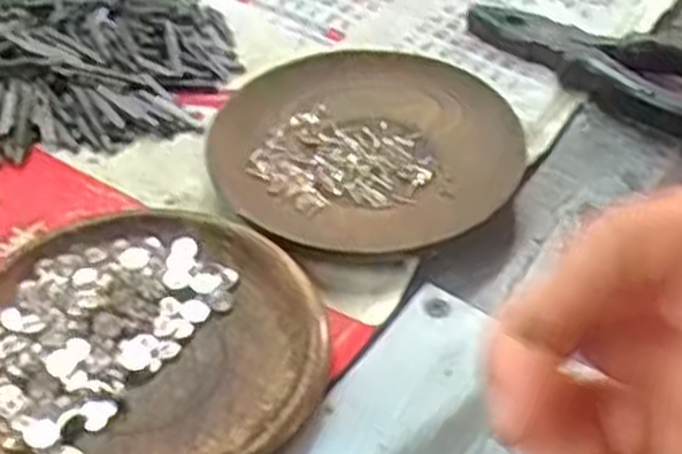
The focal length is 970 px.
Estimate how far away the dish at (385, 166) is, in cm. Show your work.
Opposite edges: (205, 151), (528, 151)
Physical size ≈ 12.5 cm
Size in the image = 528 - 205 = 323 px
Distance = focal length · physical size / size in the image = 970 · 12.5 / 323 = 37.5 cm
